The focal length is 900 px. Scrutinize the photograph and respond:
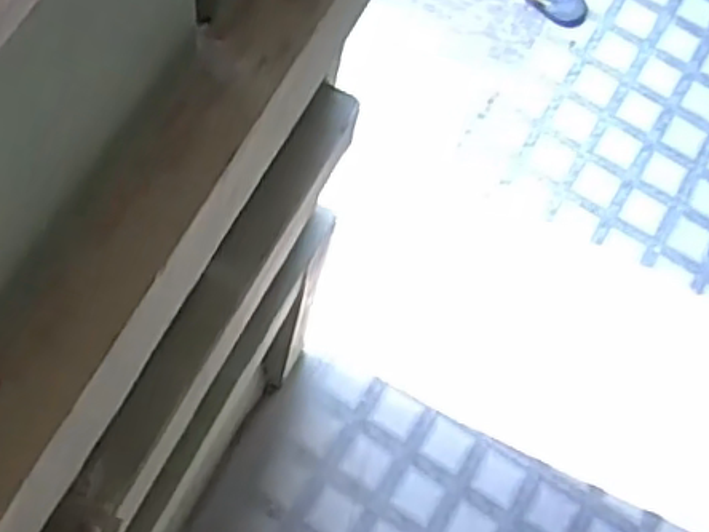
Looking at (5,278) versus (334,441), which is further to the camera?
(334,441)

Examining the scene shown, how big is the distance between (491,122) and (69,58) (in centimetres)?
147.6

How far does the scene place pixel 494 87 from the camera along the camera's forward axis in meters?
1.76

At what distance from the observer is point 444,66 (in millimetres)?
1785

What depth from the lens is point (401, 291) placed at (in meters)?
1.69

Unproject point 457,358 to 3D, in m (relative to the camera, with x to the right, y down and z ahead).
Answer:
(0.190, 0.173, 1.688)

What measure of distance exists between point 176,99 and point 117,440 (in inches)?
11.78

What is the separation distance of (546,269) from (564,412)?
0.882 ft

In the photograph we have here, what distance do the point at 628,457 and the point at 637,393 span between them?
0.12 meters

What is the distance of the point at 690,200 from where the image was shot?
1700 mm

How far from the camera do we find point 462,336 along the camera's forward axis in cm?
169.5

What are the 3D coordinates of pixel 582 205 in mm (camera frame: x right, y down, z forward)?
(425, -114, 1721)

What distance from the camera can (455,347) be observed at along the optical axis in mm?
1690

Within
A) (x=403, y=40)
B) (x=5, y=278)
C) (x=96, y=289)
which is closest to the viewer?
(x=5, y=278)

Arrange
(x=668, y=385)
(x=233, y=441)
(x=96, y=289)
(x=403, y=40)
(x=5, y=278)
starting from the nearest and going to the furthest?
(x=5, y=278), (x=96, y=289), (x=233, y=441), (x=668, y=385), (x=403, y=40)

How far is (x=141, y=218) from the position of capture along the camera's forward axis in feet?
1.30

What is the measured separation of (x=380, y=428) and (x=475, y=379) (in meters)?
0.26

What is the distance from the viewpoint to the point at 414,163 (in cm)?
171.2

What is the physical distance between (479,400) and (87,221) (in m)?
1.36

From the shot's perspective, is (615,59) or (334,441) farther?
(615,59)

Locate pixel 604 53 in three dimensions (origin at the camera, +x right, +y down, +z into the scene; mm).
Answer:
(486, -415, 1796)

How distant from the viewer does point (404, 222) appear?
1701 mm
